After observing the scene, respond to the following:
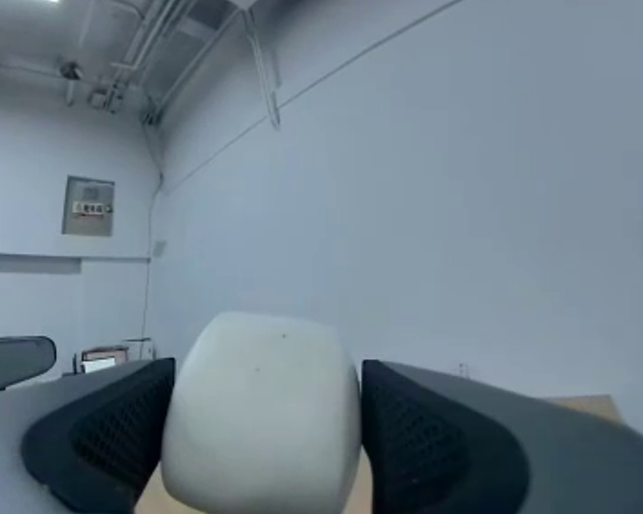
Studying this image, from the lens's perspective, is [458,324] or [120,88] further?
[120,88]

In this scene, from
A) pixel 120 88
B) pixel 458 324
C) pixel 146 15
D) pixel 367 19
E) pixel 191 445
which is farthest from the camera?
pixel 120 88

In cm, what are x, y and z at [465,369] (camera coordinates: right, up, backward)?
(54.4, -42.0, -97.2)

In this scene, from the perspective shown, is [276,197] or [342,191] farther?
[276,197]

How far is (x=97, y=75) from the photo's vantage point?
5.943 ft

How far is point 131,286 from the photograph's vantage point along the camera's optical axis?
250.5 cm

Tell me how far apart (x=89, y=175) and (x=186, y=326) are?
1.872 meters

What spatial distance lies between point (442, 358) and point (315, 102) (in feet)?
4.588

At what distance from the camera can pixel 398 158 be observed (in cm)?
114.8

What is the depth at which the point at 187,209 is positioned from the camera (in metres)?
2.225

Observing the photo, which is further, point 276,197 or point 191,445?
point 276,197

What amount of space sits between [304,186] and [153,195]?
218.6cm

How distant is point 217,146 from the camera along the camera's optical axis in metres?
1.973

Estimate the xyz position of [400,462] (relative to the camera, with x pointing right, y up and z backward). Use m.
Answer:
(0.024, -0.059, -0.071)

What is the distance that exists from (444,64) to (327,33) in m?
0.765

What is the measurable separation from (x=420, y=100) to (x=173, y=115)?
2637 millimetres

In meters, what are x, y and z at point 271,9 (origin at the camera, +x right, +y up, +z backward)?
(-0.313, 1.886, -1.610)

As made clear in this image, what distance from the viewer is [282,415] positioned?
0.235ft

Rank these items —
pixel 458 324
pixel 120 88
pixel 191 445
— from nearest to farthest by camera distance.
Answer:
pixel 191 445
pixel 458 324
pixel 120 88

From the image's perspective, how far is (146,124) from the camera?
2.598m

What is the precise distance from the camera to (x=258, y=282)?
166.2cm

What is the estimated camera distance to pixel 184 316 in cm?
220.6

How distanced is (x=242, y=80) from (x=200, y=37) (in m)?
0.744
